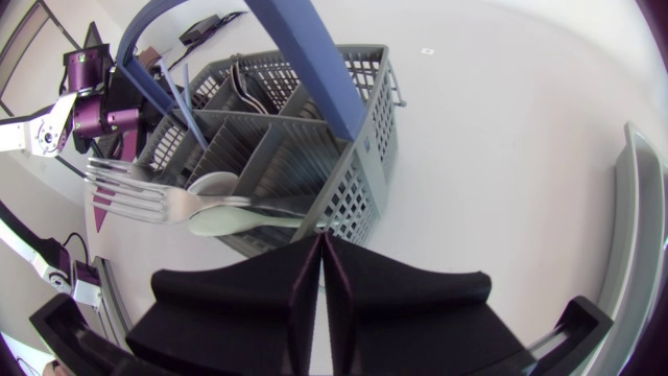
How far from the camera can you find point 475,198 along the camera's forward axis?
183 mm

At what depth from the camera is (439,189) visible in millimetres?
200

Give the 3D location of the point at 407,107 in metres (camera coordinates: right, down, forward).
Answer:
(0.097, -0.080, 0.258)

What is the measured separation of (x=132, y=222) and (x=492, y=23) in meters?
0.80

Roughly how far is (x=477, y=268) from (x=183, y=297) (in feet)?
0.66

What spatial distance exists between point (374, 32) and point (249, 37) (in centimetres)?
38.1

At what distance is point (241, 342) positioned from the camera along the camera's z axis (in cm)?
3.3

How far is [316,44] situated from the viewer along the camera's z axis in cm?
8.3

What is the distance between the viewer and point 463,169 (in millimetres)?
199

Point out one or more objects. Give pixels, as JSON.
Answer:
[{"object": "fork", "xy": [137, 193]}, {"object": "spoon", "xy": [224, 215]}]

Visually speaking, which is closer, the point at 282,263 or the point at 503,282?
the point at 282,263

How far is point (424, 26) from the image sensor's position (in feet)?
1.08

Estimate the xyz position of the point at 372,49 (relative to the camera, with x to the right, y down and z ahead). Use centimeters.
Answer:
(3.3, -8.9, 14.8)

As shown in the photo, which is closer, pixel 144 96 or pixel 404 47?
pixel 144 96

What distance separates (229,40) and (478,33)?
68.8cm

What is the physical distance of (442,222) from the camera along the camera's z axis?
7.30 inches

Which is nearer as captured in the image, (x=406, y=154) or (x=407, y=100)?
(x=406, y=154)

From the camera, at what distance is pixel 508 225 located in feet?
0.52
